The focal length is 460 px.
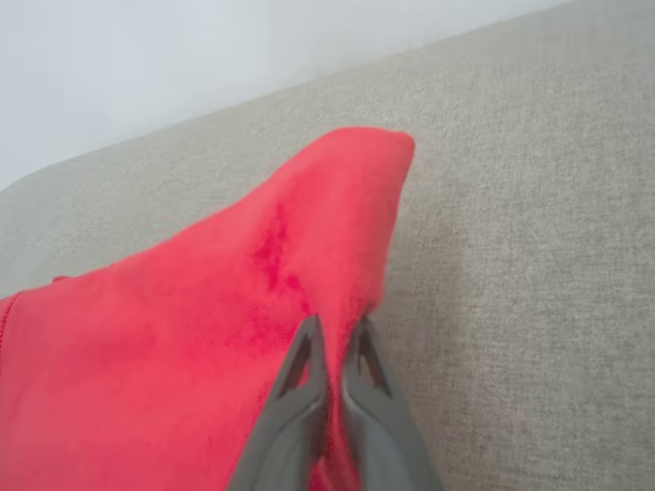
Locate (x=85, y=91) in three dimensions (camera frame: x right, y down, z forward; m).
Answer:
(-0.318, -0.200, 0.658)

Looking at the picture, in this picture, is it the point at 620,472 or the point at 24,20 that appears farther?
the point at 24,20

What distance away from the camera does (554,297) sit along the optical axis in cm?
13.8

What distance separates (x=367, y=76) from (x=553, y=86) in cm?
13.2

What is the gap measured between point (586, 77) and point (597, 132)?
0.040 meters

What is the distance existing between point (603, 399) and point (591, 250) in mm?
51

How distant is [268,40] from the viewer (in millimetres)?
512

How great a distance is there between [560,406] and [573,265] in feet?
0.156

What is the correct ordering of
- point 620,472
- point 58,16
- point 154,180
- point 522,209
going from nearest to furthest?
1. point 620,472
2. point 522,209
3. point 154,180
4. point 58,16

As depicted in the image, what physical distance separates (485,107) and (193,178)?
0.199m

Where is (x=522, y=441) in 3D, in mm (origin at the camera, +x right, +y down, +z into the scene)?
(53, 53, 116)

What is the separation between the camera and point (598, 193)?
0.514 feet

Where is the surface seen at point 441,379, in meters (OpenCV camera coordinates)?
(0.036, 0.042, 0.139)

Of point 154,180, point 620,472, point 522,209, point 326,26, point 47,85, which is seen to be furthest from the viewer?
point 47,85

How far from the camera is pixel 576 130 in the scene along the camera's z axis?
0.183m

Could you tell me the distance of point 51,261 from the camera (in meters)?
0.360

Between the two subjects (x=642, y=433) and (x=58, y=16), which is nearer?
(x=642, y=433)

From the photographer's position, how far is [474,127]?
21.6cm

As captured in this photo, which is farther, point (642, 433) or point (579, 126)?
point (579, 126)

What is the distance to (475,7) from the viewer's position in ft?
1.376

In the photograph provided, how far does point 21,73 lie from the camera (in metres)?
0.674

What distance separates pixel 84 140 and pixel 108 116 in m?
0.086

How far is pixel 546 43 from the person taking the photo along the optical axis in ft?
0.780
